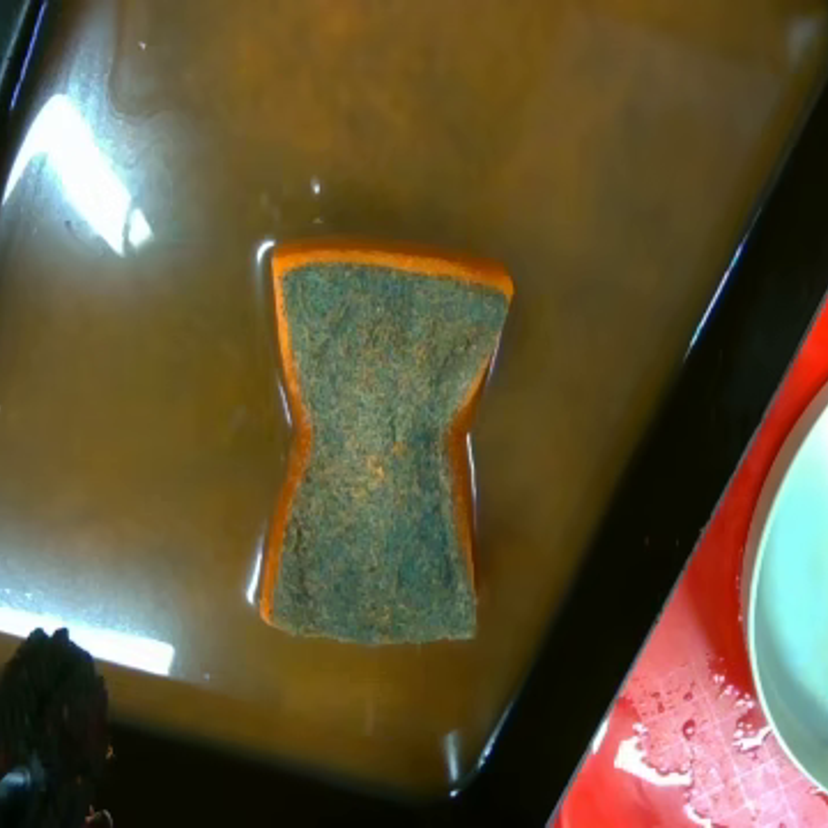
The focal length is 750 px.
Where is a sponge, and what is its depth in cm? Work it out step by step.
Location: (380, 449)
Edges: (351, 643), (395, 250)
Size in the image = √((395 - 351)² + (643 - 250)²) = 395 px
True size ≈ 9.3 cm
Depth = focal length × true size / size in the image = 750 × 9.3 / 395 = 17.7 cm
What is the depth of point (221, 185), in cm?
17.6
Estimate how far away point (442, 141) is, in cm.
18.1
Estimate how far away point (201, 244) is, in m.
0.18
